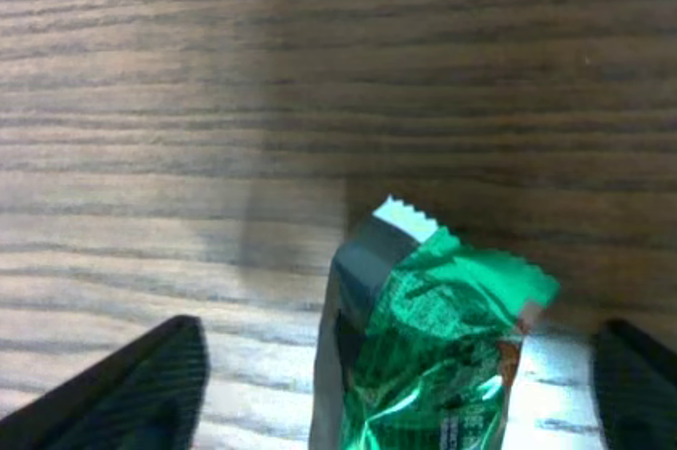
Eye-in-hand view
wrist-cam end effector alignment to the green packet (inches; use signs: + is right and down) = 0.3, -0.7
